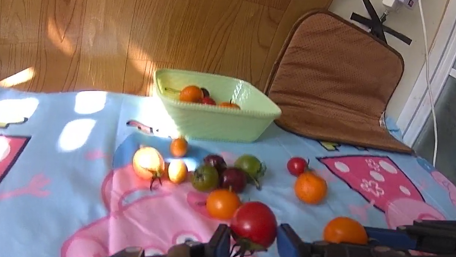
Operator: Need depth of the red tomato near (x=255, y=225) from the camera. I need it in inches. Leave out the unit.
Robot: 5.8
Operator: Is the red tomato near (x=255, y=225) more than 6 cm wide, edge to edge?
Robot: nope
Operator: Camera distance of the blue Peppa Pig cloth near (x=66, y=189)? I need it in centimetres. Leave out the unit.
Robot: 21.0
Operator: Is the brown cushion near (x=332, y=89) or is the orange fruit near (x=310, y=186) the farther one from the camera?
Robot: brown cushion
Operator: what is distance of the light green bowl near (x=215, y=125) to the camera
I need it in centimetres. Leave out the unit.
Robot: 34.9
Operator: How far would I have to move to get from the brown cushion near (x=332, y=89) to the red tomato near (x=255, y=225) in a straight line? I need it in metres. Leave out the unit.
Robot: 0.534
